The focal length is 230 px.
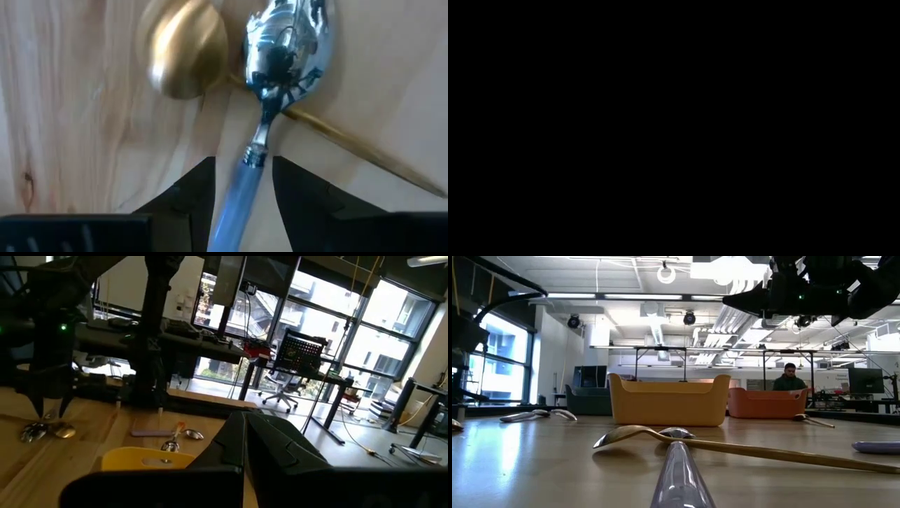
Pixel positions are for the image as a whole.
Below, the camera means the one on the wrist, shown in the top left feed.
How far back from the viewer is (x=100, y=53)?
0.305 ft

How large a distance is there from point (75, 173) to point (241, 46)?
0.103 m

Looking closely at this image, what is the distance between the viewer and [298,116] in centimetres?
10.4

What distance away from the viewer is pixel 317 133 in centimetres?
10.9

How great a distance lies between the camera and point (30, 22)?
88mm

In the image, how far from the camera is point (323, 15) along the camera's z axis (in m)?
0.083

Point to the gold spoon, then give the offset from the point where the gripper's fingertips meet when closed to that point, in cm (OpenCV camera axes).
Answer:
(183, 56), offset (-2.5, -4.5, -2.6)

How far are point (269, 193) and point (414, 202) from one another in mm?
84

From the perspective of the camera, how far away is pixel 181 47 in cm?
8.2

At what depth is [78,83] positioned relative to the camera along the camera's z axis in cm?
9.8

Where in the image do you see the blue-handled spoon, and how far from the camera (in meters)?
(270, 105), 0.094 meters

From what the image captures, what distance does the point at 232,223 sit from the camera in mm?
118

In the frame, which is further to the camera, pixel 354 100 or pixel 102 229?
pixel 354 100

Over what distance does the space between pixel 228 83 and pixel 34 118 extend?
0.091 meters

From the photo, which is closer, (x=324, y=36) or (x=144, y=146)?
(x=324, y=36)

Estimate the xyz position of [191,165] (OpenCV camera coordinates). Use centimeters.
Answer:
(-1.7, 1.8, 11.4)

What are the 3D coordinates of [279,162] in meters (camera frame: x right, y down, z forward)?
(0.024, 0.015, 0.099)

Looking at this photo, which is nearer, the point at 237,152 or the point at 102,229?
the point at 102,229

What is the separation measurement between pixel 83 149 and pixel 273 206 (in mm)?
103
